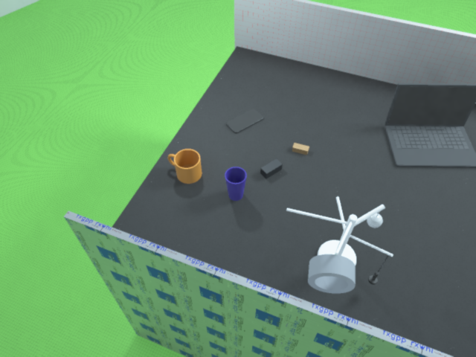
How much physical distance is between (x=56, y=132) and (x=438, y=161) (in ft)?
7.32

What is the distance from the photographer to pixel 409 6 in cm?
357.9

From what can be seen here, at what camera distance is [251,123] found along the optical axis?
1.58 m

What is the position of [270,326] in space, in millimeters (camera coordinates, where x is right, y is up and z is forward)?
(86, -396, 1093)

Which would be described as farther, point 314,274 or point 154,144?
point 154,144

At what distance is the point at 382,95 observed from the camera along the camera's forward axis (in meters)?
1.70

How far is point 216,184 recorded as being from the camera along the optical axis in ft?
4.63

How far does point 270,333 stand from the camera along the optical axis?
3.720 feet

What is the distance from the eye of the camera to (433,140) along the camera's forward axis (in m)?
1.52

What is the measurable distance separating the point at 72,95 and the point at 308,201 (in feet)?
7.01

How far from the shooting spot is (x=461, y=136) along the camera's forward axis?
153.5cm

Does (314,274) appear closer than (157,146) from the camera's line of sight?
Yes

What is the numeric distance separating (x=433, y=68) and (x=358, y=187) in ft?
2.07

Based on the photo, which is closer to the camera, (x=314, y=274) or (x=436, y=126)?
(x=314, y=274)

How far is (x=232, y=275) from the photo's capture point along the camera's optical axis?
38.20 inches

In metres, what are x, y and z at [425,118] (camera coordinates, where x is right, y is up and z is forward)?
(0.709, 0.226, 1.545)

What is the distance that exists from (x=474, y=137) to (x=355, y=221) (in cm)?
81.2
